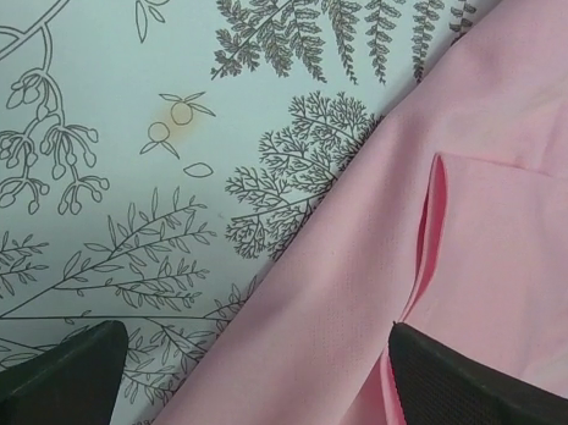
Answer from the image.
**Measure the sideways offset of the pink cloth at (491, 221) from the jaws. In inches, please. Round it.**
4 inches to the right.

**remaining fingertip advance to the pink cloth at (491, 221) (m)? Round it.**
0.07 metres.

